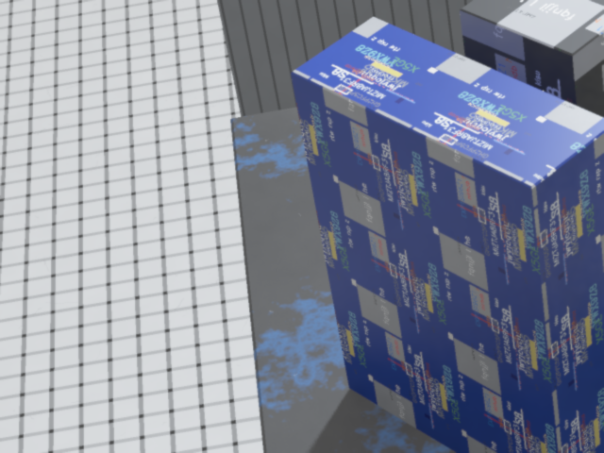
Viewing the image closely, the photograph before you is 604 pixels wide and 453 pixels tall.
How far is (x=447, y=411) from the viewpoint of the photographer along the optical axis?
3.436 ft

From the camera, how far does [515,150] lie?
911 mm

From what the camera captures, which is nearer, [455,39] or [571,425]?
[571,425]

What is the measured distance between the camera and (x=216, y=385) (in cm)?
237.4

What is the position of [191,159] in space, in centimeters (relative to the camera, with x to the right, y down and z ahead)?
(-14.4, -8.8, 271.6)

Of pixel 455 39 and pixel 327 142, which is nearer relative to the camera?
pixel 327 142

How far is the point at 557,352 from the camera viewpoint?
3.132ft

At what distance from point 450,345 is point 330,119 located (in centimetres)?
12.7

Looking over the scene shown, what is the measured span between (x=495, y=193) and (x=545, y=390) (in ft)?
0.361

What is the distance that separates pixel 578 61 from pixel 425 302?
0.450 ft

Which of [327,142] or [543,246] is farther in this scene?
[327,142]

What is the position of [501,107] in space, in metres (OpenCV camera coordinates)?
(0.090, -0.054, 0.937)

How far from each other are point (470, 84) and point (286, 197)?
0.311 meters

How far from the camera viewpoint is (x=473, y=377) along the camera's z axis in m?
1.010

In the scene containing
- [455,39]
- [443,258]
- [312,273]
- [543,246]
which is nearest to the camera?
[543,246]

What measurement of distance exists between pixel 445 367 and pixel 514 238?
125mm

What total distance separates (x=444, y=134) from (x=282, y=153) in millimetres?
364

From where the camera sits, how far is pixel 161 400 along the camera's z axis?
2.368 m

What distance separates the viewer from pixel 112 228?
2.627 metres

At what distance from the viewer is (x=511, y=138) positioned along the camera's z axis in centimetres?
91.8

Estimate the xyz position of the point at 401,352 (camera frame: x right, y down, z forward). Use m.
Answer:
(0.050, 0.063, 1.049)

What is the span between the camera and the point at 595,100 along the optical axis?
0.994 m

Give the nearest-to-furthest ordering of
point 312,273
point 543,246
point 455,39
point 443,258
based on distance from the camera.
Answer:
point 543,246 → point 443,258 → point 312,273 → point 455,39
